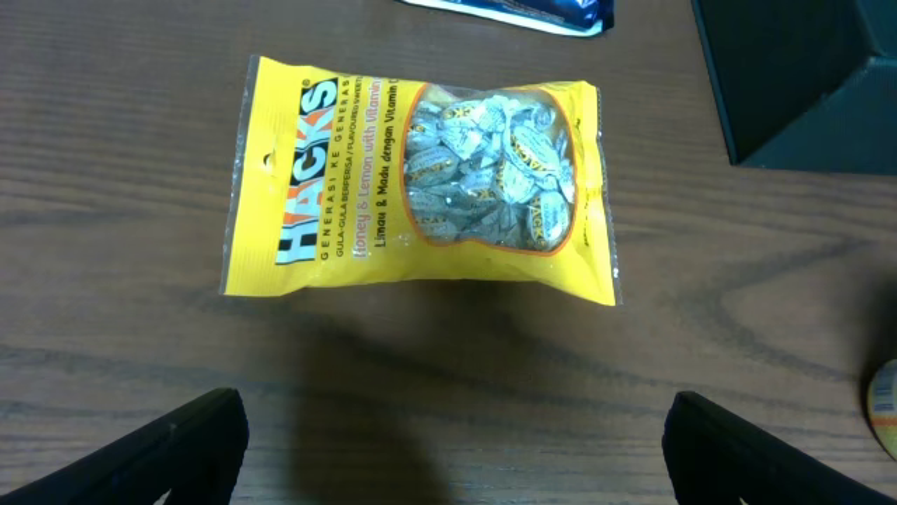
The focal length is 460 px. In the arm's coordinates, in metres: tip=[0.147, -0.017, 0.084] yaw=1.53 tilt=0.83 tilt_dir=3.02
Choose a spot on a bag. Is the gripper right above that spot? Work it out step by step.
Bag: pixel (409, 180)
Where the gripper would land: (426, 421)
Gap right in the picture ≈ -0.011 m
Gap up in the picture ≈ 0.091 m
Picture right, in the arm's axes = (cos(yaw), sin(yaw)) = (cos(1.53), sin(1.53)) = (0.041, 0.999)
Picture up, in the arm's axes = (-sin(yaw), cos(yaw)) = (-0.999, 0.041)
Move = gap right × picture right + gap up × picture up = -0.011 × (0.041, 0.999) + 0.091 × (-0.999, 0.041) = (-0.091, -0.007) m
Target = tip + move = (0.147, -0.017) + (-0.091, -0.007) = (0.056, -0.024) m
Length of the move = √((-0.091)² + (-0.007)²) = 0.091 m
Lined up (within 0.02 m)? 0.091 ≥ 0.02, so no
